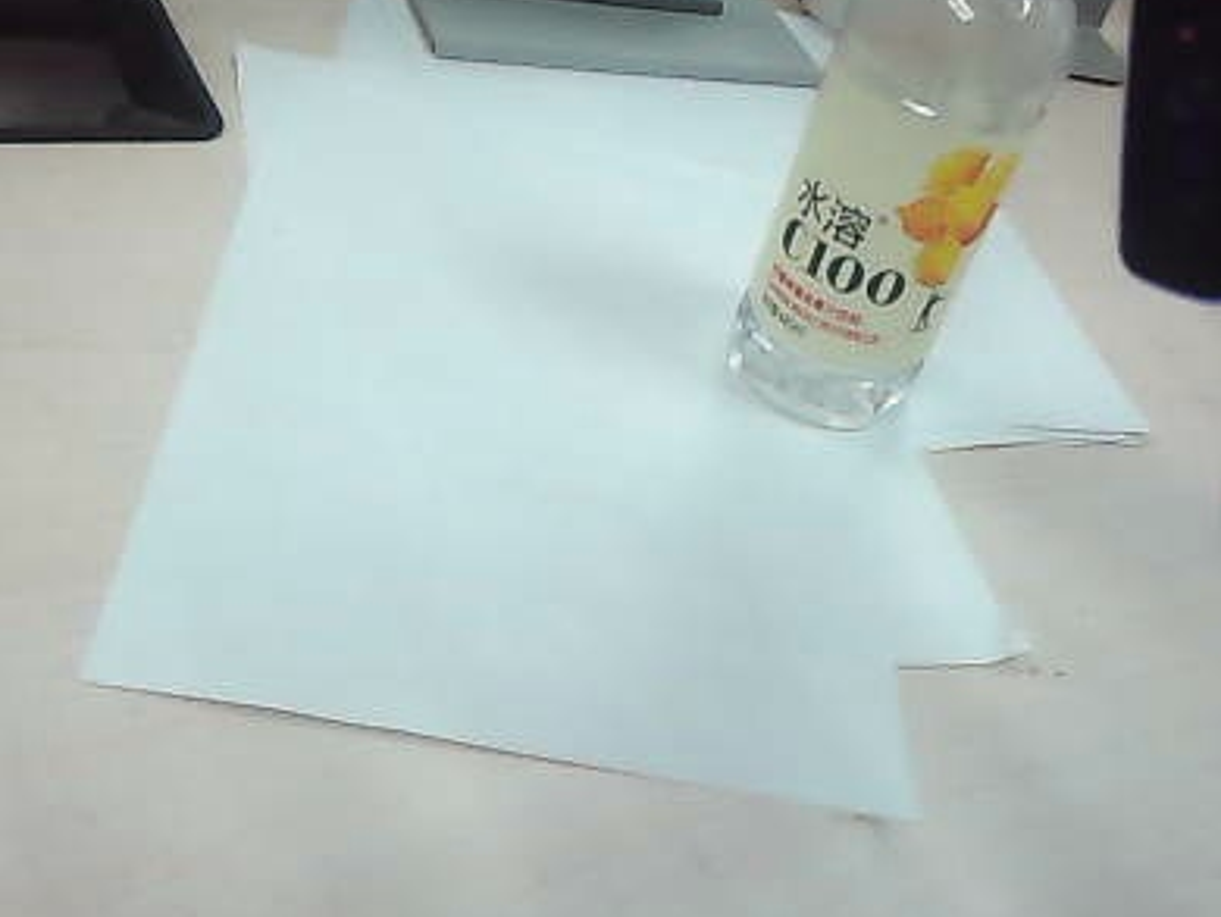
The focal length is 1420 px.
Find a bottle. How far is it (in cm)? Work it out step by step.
Position in the image: (947, 64)
Edge pixels: (821, 84), (1016, 161)
Apparent size = √((1016 - 821)² + (161 - 84)²) = 210 px
Real size ≈ 6.0 cm
Distance = focal length · real size / apparent size = 1420 · 6.0 / 210 = 40.6 cm
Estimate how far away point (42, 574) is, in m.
0.353
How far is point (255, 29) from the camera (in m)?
0.557
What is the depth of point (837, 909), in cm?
34.2
